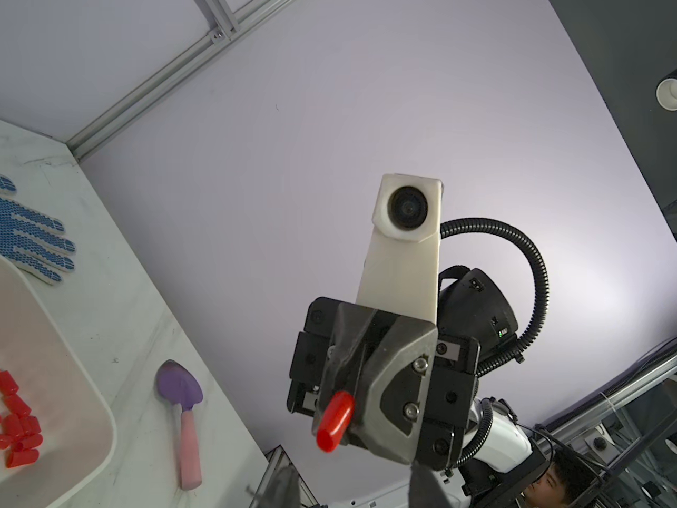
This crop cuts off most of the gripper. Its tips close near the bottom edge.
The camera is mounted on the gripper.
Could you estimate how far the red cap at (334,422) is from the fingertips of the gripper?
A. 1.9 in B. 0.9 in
B.
